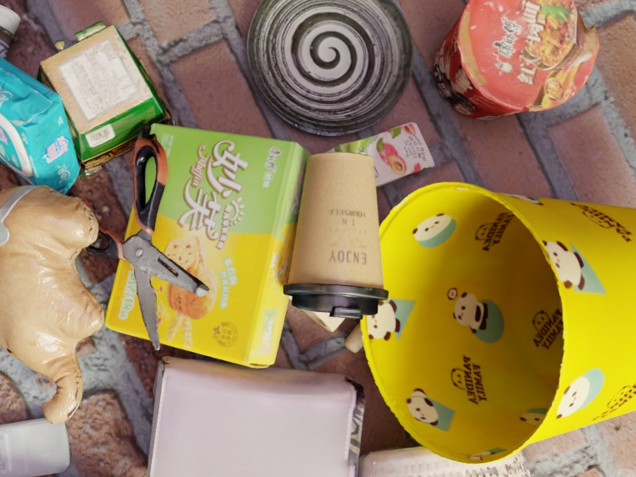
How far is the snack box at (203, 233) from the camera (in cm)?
73.4
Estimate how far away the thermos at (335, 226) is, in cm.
68.1
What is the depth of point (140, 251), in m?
0.709
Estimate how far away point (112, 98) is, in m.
0.696
